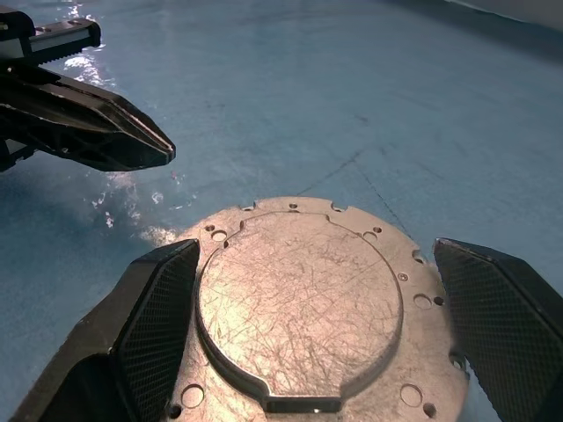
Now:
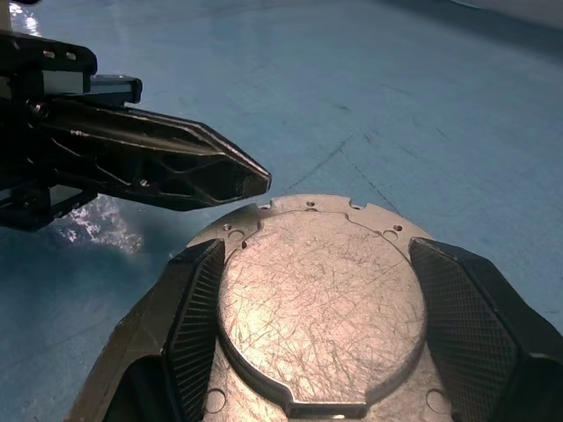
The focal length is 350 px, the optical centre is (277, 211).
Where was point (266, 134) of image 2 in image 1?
[283, 141]
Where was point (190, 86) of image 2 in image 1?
[217, 91]
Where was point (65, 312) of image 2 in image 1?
[75, 291]
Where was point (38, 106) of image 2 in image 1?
moved
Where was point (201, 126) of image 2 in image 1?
moved
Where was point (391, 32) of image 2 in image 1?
[425, 46]
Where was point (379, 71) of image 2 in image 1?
[406, 85]
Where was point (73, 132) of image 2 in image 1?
moved
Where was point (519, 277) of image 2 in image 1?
hidden
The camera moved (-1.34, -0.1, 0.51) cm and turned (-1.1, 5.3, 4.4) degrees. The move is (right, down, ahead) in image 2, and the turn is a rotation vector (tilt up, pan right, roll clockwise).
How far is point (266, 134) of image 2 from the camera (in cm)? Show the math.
Match in image 1: (283, 141)
Lens distortion: small
With the camera's turn undone = (283, 141) rotated by (1.1, -5.3, -4.4) degrees = (245, 135)
Shift in x = 245 - 266 = -21 px
Pixels from centre = 245 - 277 = -32 px
Depth = (focal length × move right - pixels from centre × move ahead) / shift = (350 × (-1.34) - (-32) × 0.51) / (-21) = (-469 - (-16.32)) / (-21) = -452.68 / (-21) = 21.6 cm
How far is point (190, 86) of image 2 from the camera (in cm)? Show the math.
Match in image 1: (217, 91)
Lens distortion: small
With the camera's turn undone = (217, 91) rotated by (1.1, -5.3, -4.4) degrees = (173, 87)
Shift in x = 173 - 190 = -17 px
Pixels from centre = 173 - 277 = -104 px
Depth = (focal length × move right - pixels from centre × move ahead) / shift = (350 × (-1.34) - (-104) × 0.51) / (-17) = (-469 - (-53.04)) / (-17) = -415.96 / (-17) = 24.5 cm
